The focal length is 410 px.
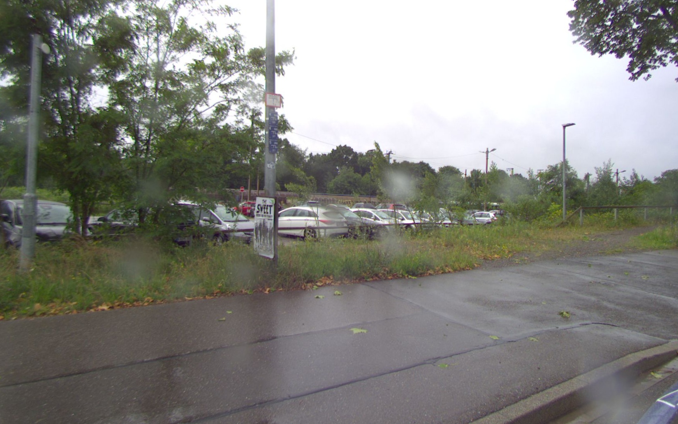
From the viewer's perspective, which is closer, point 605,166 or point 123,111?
point 123,111

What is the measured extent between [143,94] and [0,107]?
2520 mm

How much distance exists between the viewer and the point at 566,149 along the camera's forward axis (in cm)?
1851

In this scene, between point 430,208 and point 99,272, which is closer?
point 99,272

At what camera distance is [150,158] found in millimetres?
7015

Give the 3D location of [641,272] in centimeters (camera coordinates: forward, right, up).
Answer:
(787, 584, -113)

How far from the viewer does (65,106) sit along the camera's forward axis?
8102 millimetres

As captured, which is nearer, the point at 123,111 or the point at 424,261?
the point at 424,261

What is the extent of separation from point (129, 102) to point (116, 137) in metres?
0.85

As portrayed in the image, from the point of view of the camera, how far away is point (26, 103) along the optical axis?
23.0 feet

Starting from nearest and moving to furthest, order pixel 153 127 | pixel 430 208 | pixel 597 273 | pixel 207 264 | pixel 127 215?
pixel 207 264 → pixel 597 273 → pixel 127 215 → pixel 153 127 → pixel 430 208

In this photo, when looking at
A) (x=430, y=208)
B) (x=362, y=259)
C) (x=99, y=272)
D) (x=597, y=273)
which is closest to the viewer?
(x=99, y=272)

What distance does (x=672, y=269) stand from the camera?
329 inches

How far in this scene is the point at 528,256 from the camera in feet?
30.3

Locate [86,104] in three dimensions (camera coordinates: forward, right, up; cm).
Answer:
(888, -549, 226)

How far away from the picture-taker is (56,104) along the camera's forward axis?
741 cm

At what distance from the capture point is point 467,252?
9.72 metres

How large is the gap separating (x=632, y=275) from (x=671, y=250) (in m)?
4.78

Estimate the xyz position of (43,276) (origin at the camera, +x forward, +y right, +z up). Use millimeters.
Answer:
(5576, -3993, -838)

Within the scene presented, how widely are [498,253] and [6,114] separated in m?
10.5

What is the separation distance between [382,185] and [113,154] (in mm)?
13312

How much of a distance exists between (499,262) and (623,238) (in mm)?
8159

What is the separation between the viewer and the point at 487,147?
4606 centimetres
